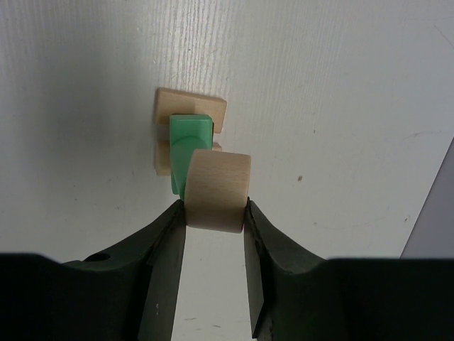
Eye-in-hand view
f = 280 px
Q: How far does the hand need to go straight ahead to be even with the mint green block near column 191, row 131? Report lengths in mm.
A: About 70mm.
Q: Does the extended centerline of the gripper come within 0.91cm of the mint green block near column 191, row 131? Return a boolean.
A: false
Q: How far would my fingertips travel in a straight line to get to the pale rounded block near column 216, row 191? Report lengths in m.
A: About 0.018m.
